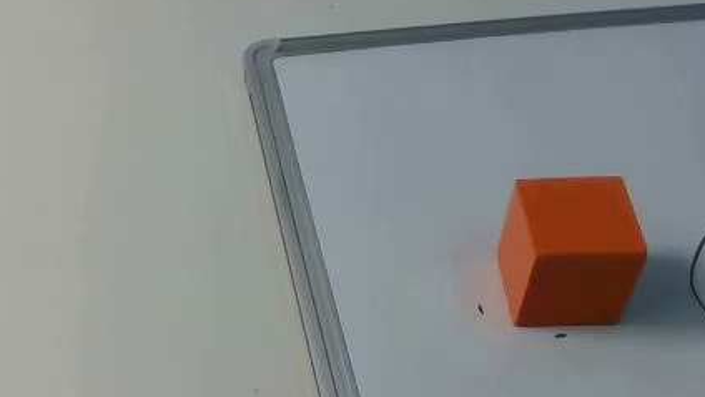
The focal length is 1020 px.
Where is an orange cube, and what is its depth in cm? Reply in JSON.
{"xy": [571, 253], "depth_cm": 43.9}
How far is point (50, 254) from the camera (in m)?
0.526
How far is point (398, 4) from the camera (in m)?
0.674
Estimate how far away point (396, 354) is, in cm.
47.2
